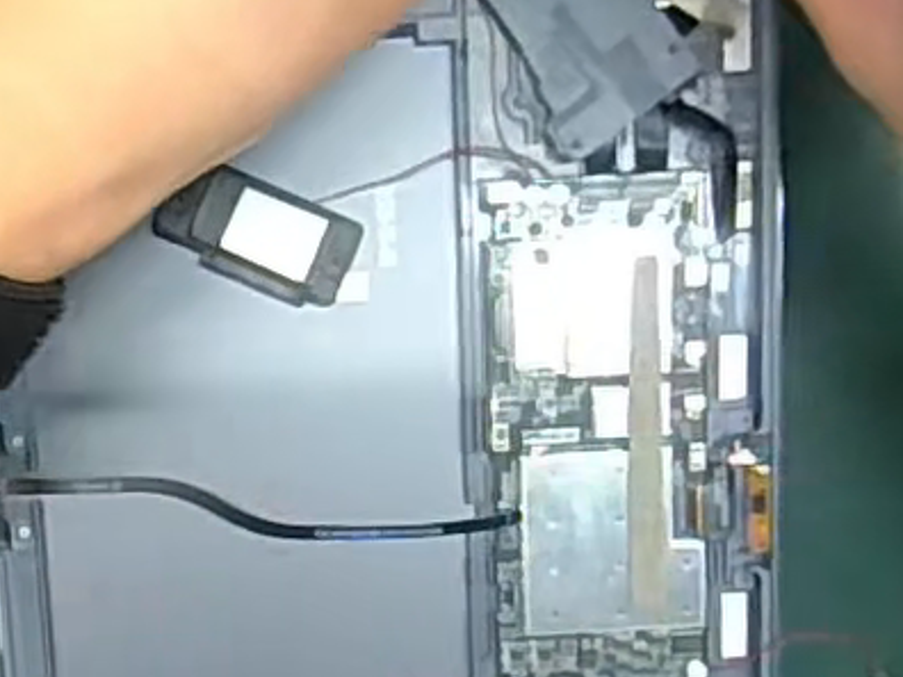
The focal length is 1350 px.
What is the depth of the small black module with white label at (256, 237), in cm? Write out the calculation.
Edges: (160, 206), (343, 285)
True span ≈ 4.1 cm
Span in the image = √((343 - 160)² + (285 - 206)²) = 199 px
Distance from the camera = focal length · true span / span in the image = 1350 · 4.1 / 199 = 27.8 cm
